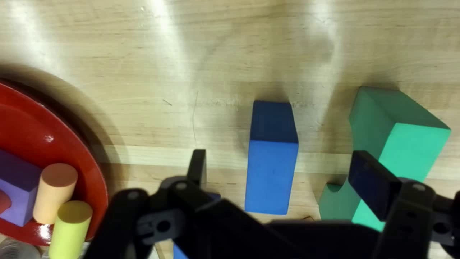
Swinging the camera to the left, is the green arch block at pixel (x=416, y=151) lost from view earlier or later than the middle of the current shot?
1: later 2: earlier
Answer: 2: earlier
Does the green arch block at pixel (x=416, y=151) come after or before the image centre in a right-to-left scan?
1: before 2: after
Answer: 1: before
